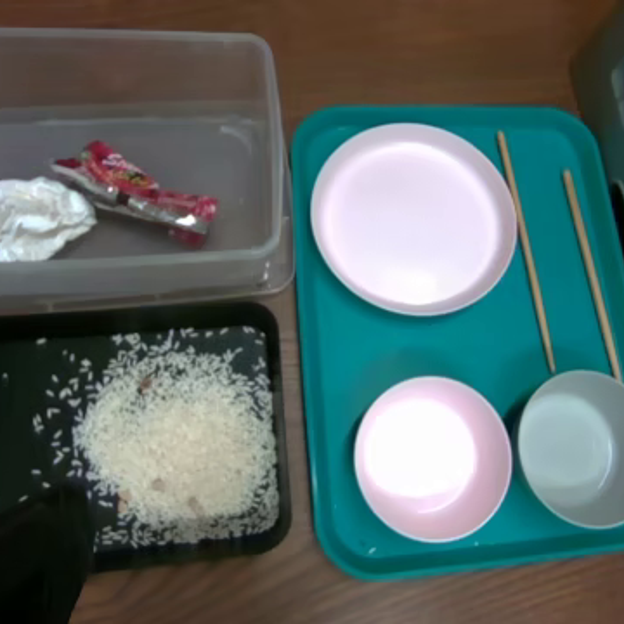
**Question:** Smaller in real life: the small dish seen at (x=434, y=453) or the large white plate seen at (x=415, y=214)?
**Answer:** The small dish

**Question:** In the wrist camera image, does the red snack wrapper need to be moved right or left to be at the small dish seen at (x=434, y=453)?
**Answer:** Right

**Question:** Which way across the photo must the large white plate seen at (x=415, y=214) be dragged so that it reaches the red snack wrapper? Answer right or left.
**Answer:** Left

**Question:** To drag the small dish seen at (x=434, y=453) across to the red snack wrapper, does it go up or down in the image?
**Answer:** Up

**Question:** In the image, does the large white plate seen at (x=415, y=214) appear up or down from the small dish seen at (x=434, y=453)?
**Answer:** Up

